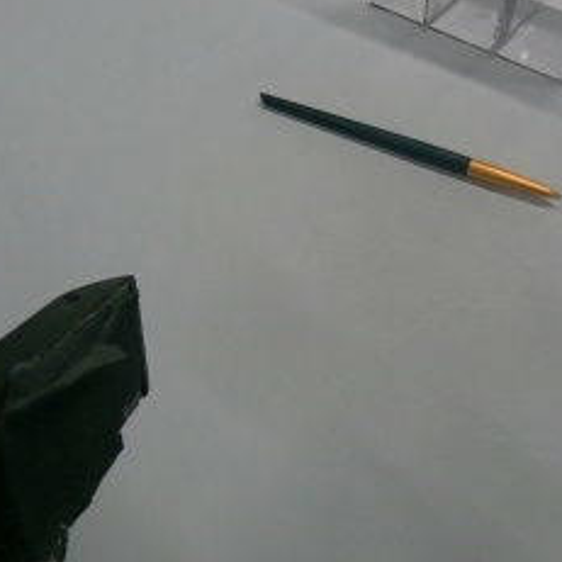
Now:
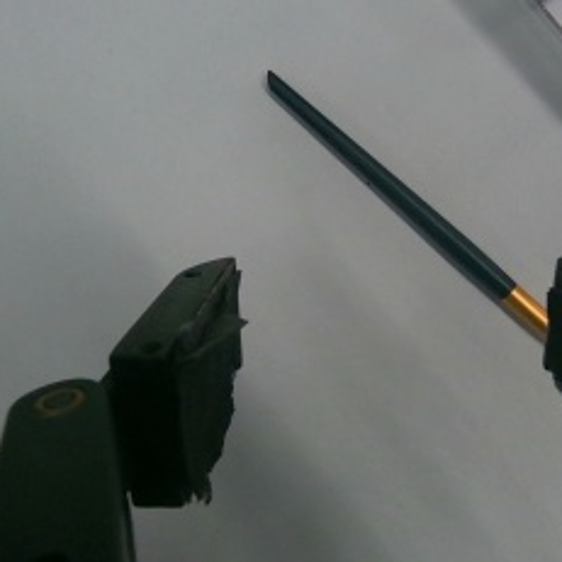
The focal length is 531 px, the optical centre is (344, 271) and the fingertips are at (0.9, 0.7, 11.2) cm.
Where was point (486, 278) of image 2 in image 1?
[449, 163]
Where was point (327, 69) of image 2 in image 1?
[299, 86]
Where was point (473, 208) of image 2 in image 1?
[424, 132]
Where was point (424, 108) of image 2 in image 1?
[371, 91]
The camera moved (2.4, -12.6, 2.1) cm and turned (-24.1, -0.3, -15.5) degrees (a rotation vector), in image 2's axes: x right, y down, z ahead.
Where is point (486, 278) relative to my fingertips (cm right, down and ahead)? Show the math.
In image 1: (449, 163)
Lens distortion: small
Without the rotation = (449, 163) rotated by (24.1, 0.3, 15.5) degrees = (536, -63)
Disparity in y = -63 - 278 = -341 px
Pixels from centre = -63 - 271 = -334 px
Depth = (focal length * move down - pixels from centre * move ahead) / disparity = (531 * (-12.6) - (-334) * 2.1) / (-341) = (-6690.6 - (-701.4)) / (-341) = -5989.2 / (-341) = 17.6 cm
Right of the camera = (x - centre x) * depth / focal length = (486 - 344) * 17.6 / 531 = 4.7 cm
Down from the camera = (y - centre y) * depth / focal length = (278 - 271) * 17.6 / 531 = 0.2 cm
Offset = (right, down, depth) - fingertips = (4.7, 0.2, 17.6) - (0.9, 0.7, 11.2) = (3.8, -0.5, 6.4) cm
If I closed now, would that point be between the fingertips? no
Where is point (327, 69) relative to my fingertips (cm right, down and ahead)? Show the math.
In image 1: (299, 86)
Lens distortion: small
Without the rotation = (299, 86) rotated by (24.1, 0.3, 15.5) degrees = (392, -234)
Disparity in y = -234 - 69 = -303 px
Pixels from centre = -234 - 271 = -505 px
Depth = (focal length * move down - pixels from centre * move ahead) / disparity = (531 * (-12.6) - (-505) * 2.1) / (-303) = (-6690.6 - (-1060.5)) / (-303) = -5630.1 / (-303) = 18.6 cm
Right of the camera = (x - centre x) * depth / focal length = (327 - 344) * 18.6 / 531 = -0.6 cm
Down from the camera = (y - centre y) * depth / focal length = (69 - 271) * 18.6 / 531 = -7.1 cm
Offset = (right, down, depth) - fingertips = (-0.6, -7.1, 18.6) - (0.9, 0.7, 11.2) = (-1.5, -7.8, 7.4) cm
If I closed now, would that point be between the fingertips? no
